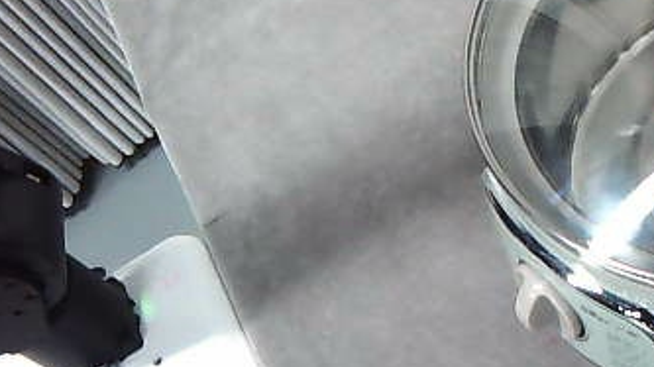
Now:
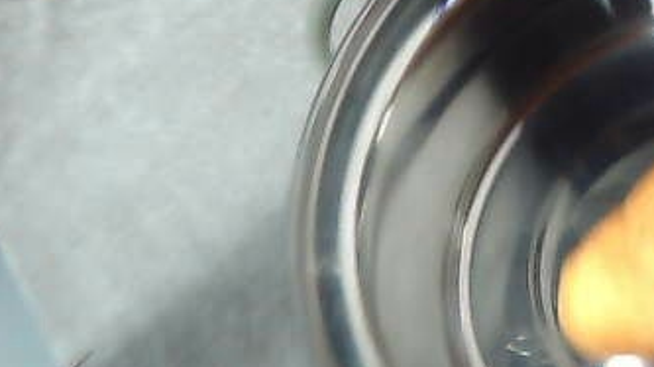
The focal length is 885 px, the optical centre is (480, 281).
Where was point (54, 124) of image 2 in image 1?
[219, 40]
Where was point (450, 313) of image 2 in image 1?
[565, 166]
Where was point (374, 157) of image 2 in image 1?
[539, 19]
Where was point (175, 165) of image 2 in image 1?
[323, 78]
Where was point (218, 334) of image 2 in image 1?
[343, 205]
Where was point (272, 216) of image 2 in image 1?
[402, 121]
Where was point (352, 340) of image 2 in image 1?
[512, 130]
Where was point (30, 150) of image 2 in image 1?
[195, 57]
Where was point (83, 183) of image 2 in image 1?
[239, 85]
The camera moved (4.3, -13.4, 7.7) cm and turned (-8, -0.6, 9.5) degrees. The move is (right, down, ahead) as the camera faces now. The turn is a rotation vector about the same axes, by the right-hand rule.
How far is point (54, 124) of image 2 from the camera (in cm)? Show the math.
Match in image 1: (219, 40)
Lens distortion: small
Corrected for the turn = (219, 40) rotated by (8, 0.6, -9.5) degrees = (169, -48)
Parallax in y = -48 − 124 = -172 px
Pixels from centre = -48 − 281 = -329 px
Depth = (focal length × move down − pixels from centre × move ahead) ÷ parallax = (885 × (-13.4) − (-329) × 7.7) ÷ (-172) = (-11859 − (-2533.3)) ÷ (-172) = -9325.7 ÷ (-172) = 54.2 cm
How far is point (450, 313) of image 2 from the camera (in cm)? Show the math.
Match in image 1: (565, 166)
Lens distortion: small
Corrected for the turn = (565, 166) rotated by (8, 0.6, -9.5) degrees = (546, 24)
Parallax in y = 24 − 313 = -289 px
Pixels from centre = 24 − 281 = -257 px
Depth = (focal length × move down − pixels from centre × move ahead) ÷ parallax = (885 × (-13.4) − (-257) × 7.7) ÷ (-289) = (-11859 − (-1978.9)) ÷ (-289) = -9880.1 ÷ (-289) = 34.2 cm
